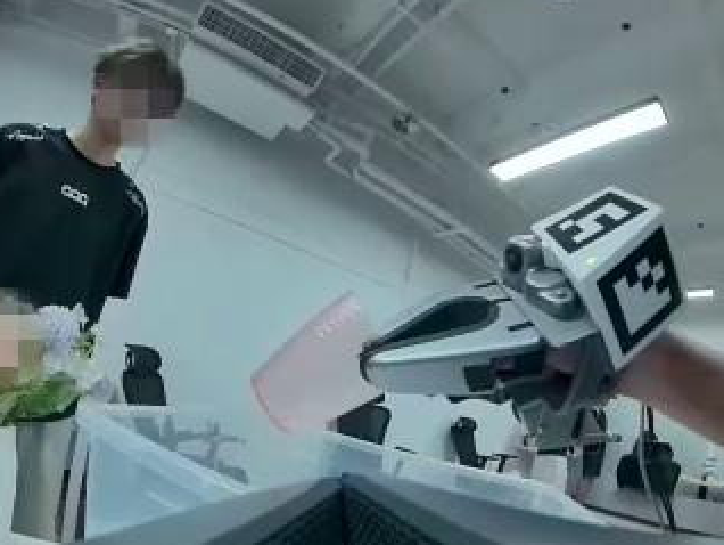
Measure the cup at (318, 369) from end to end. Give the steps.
Actual size ≈ 8.2 cm
Edges: (260, 403), (361, 345)
Apparent size = sqrt((361 - 260)^2 + (403 - 345)^2) = 116 px
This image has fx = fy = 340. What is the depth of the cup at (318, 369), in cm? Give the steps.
Distance from the camera = focal length * actual size / apparent size = 340 * 8.2 / 116 = 24.0 cm
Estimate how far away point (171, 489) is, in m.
0.286
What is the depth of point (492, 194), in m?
3.656
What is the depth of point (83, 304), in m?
0.711
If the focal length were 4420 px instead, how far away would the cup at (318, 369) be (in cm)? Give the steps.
Distance from the camera = focal length * actual size / apparent size = 4420 * 8.2 / 116 = 312.4 cm
